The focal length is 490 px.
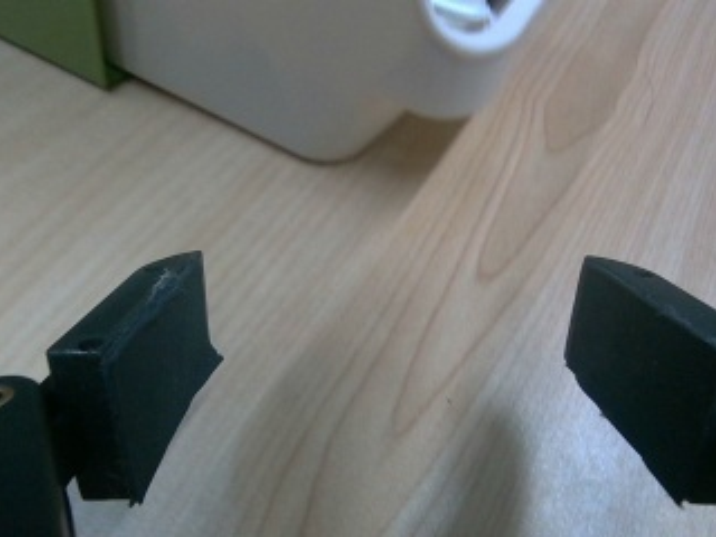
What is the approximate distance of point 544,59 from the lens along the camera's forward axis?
192 millimetres

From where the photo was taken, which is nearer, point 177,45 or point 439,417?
point 439,417

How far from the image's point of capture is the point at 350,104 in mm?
129

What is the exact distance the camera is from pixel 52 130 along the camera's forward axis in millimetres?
169

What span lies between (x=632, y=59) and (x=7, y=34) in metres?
0.246

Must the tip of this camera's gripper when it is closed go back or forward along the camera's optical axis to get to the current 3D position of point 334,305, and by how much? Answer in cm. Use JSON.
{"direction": "forward", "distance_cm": 1.8}

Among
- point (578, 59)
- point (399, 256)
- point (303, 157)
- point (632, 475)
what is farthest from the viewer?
point (578, 59)

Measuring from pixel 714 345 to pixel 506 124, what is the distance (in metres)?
0.123

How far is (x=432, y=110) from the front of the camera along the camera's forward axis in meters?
0.117

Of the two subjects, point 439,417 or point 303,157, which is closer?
point 439,417

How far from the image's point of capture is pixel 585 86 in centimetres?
18.3

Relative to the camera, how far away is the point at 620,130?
170 mm

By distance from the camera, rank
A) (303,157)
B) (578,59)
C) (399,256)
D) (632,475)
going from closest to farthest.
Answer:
1. (632,475)
2. (399,256)
3. (303,157)
4. (578,59)

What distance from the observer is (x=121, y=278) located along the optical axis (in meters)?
0.136

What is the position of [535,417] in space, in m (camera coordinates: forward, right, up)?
(0.116, 0.042, -0.035)

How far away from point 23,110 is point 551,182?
189 millimetres

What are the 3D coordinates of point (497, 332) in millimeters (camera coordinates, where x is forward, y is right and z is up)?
(128, 36, -17)

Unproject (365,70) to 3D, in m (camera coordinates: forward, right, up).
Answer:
(0.117, 0.002, 0.048)

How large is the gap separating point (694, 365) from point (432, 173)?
10.3 centimetres

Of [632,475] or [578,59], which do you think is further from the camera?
[578,59]

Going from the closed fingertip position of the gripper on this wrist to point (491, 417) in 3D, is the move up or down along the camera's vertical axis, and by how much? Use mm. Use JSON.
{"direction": "down", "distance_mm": 28}

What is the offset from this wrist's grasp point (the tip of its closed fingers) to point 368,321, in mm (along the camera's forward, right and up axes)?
(16, -4, -6)

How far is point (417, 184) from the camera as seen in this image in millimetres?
156

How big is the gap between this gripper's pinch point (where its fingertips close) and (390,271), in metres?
0.025

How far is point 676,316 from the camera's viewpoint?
7.1cm
